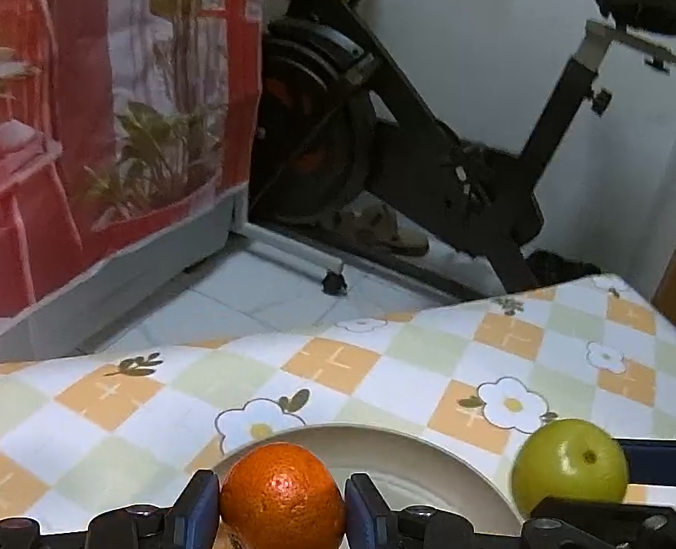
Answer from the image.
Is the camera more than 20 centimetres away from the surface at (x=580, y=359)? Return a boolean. true
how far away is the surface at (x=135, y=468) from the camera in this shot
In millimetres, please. 310 millimetres
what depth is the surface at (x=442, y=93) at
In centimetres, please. 137.8 centimetres
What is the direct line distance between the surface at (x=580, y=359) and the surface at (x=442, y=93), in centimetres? 106.6 centimetres
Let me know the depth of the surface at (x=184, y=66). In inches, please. 38.5 inches
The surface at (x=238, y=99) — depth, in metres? 1.143 metres
